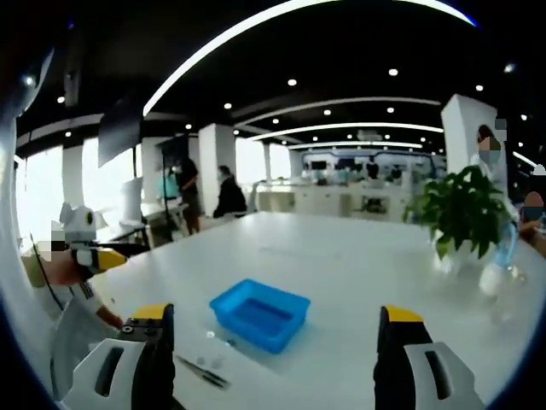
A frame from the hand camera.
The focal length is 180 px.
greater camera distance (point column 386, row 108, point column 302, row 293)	Point column 386, row 108
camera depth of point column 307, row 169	4.90 metres
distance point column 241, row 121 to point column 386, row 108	3.44 metres
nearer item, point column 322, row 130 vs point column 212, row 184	Point column 212, row 184
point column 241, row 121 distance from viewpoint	3.90 metres
